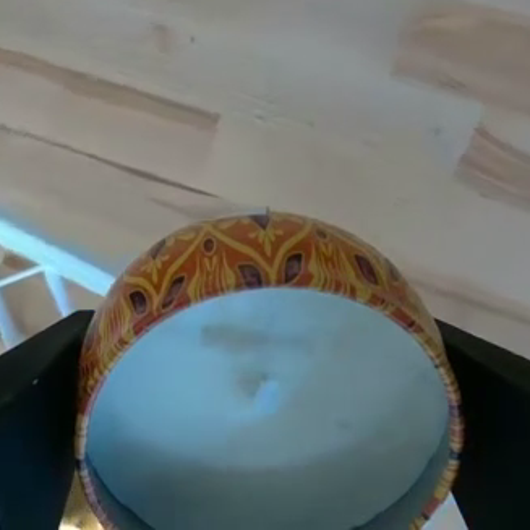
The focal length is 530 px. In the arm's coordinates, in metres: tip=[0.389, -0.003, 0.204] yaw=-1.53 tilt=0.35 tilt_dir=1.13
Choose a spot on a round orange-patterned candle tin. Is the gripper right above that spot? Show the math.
Round orange-patterned candle tin: at (271, 399)
Going straight down, the gripper lands at: (254, 335)
Gap right in the picture: about 0.008 m
Gap up in the picture: about -0.002 m
Picture right, in the arm's axes = (cos(yaw), sin(yaw)) = (cos(-1.53), sin(-1.53)) = (0.041, -0.999)
Picture up, in the arm's axes = (-sin(yaw), cos(yaw)) = (0.999, 0.041)
Move = gap right * picture right + gap up * picture up = 0.008 * (0.041, -0.999) + (-0.002) * (0.999, 0.041) = (-0.002, -0.008) m
Goal = tip + move = (0.389, -0.003) + (-0.002, -0.008) = (0.387, -0.011) m
Distance to move = sqrt((-0.002)^2 + (-0.008)^2) = 0.008 m
Lined up (within 0.02 m)? 0.008 < 0.02, so yes
